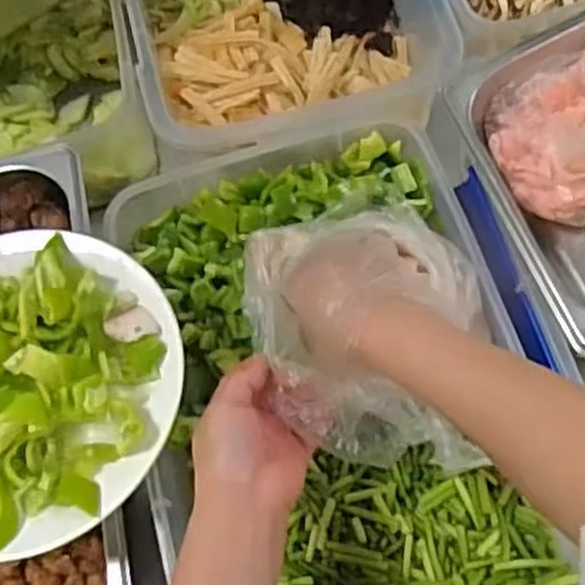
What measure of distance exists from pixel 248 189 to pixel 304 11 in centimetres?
25.7

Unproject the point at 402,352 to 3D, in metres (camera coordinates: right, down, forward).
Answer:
(0.062, 0.033, 0.424)

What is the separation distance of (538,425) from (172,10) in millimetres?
589

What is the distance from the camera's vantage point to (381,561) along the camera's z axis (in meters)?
0.56

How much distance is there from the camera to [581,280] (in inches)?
23.72

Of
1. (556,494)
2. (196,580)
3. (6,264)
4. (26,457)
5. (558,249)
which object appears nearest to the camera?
(556,494)

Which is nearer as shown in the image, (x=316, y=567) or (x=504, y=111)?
(x=316, y=567)

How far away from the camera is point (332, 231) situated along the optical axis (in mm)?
535

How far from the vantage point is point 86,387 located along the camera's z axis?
48.7cm

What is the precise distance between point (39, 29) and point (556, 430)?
0.68 metres

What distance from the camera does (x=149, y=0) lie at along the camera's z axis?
0.78 m

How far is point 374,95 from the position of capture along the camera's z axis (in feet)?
2.30

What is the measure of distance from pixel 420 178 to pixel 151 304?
0.793ft

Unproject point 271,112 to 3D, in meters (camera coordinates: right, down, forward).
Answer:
(-0.019, -0.166, 0.692)

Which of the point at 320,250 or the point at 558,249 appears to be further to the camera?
the point at 558,249

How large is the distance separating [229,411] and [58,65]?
51.2 centimetres

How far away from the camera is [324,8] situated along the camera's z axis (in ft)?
2.53

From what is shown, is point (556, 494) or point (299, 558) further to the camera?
point (299, 558)

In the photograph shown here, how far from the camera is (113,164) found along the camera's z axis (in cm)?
73.4

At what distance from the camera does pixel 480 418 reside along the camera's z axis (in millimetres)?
405

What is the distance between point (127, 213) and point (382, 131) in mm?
249

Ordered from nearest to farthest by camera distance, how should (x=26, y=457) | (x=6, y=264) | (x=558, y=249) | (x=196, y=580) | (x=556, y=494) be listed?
(x=556, y=494)
(x=196, y=580)
(x=26, y=457)
(x=6, y=264)
(x=558, y=249)

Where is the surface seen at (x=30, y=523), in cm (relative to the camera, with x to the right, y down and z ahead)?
(-16.1, 14.2, 48.8)
